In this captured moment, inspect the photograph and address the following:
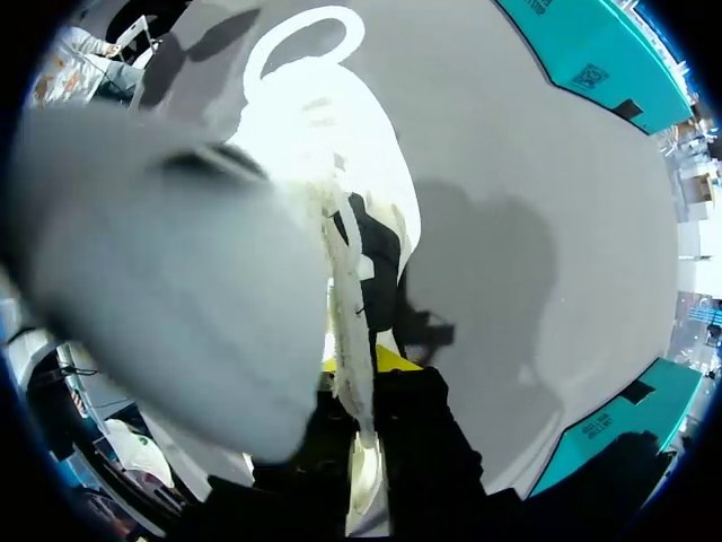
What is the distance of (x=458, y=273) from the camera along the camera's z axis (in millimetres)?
160

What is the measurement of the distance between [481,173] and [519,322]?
12.0cm

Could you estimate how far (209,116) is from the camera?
0.567 ft

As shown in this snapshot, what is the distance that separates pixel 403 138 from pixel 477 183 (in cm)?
6.5

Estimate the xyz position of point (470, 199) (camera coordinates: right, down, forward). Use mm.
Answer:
(76, -44, 159)

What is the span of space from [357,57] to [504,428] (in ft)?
1.232

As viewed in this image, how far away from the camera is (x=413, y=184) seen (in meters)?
0.161

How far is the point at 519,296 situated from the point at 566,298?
0.187ft

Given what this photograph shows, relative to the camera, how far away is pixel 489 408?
0.521 ft

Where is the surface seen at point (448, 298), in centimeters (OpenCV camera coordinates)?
(5.8, 2.7, 16.1)

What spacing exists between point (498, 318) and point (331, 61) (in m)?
0.264

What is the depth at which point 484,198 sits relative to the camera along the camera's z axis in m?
0.158

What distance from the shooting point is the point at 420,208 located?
0.161 meters

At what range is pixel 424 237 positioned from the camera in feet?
0.529

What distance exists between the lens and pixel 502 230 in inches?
6.19

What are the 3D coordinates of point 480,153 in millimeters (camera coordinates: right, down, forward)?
(88, -82, 157)

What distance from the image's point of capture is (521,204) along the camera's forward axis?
0.155m

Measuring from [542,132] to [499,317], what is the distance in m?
0.171
